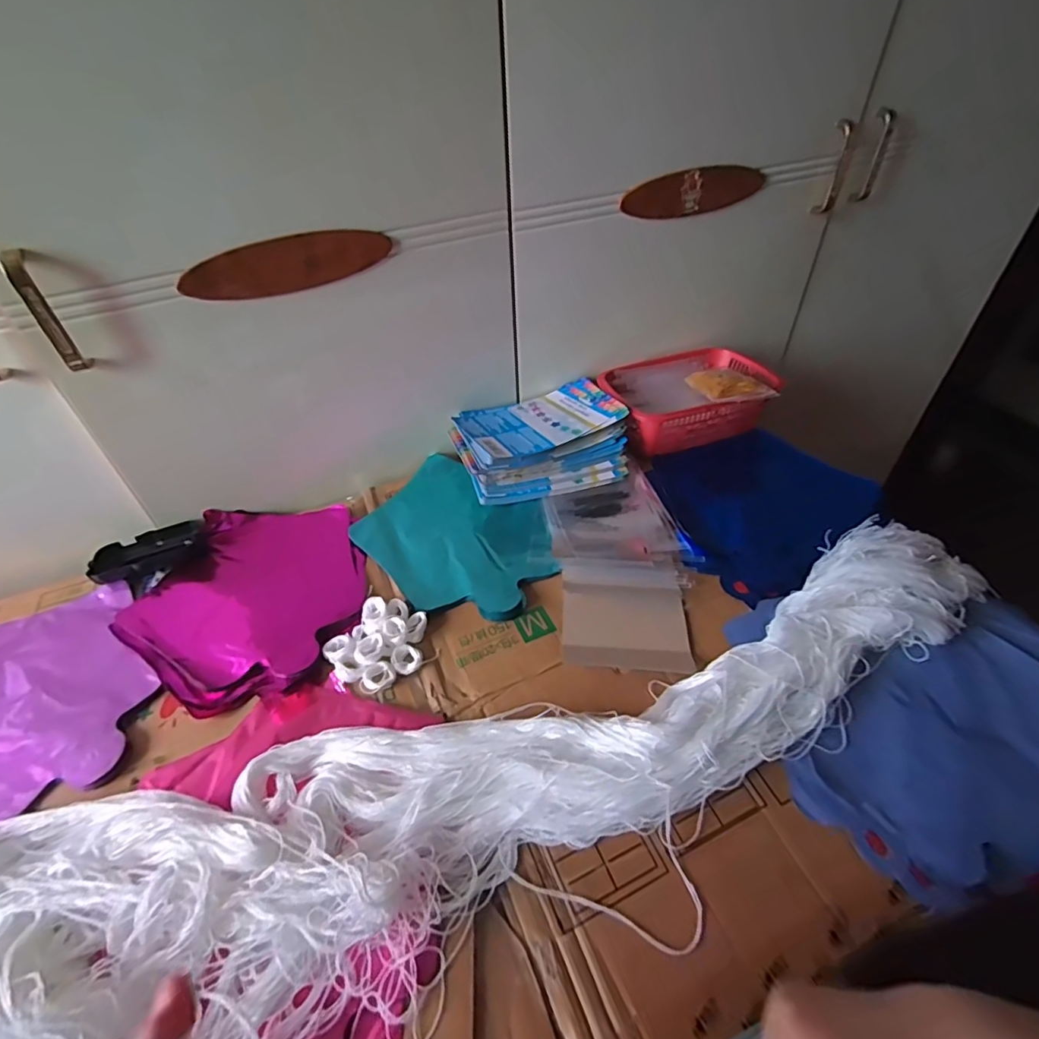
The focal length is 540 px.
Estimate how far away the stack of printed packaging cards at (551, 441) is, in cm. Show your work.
Edge pixels: (460, 459), (629, 412)
Actual size: about 21.9 cm
Size in pixels = sqrt((629 - 460)^2 + (459 - 412)^2) = 175 px
Distance from the camera = focal length * actual size / size in pixels = 540 * 21.9 / 175 = 67.6 cm
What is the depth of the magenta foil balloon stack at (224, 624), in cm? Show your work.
Edge pixels: (344, 507), (171, 694)
Actual size: about 26.4 cm
Size in pixels = sqrt((344 - 171)^2 + (694 - 507)^2) = 255 px
Distance from the camera = focal length * actual size / size in pixels = 540 * 26.4 / 255 = 55.9 cm
